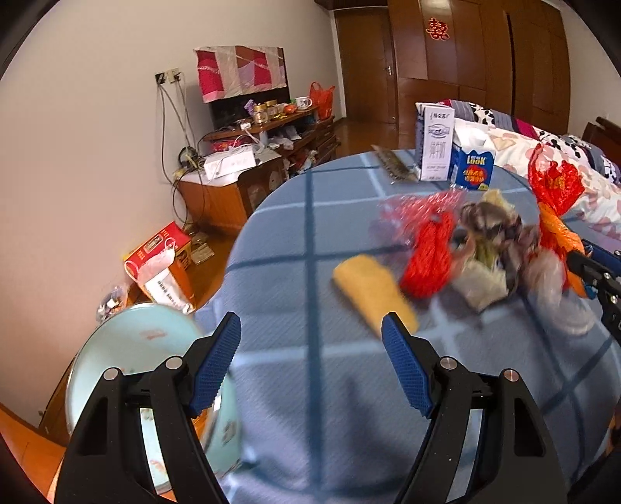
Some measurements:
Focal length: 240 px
Operator: Please verify whether the lens is less than 20 centimetres from the spot at (465, 140).
[A] Yes [B] No
Robot: B
Operator: Farther one, the pale blue bin seen at (127, 361) or the spot at (434, 354)?
[A] the spot at (434, 354) [B] the pale blue bin seen at (127, 361)
Robot: B
Operator: The spot at (332, 419) is how far from the camera?
[A] 24.3 centimetres [B] 12.2 centimetres
Robot: B
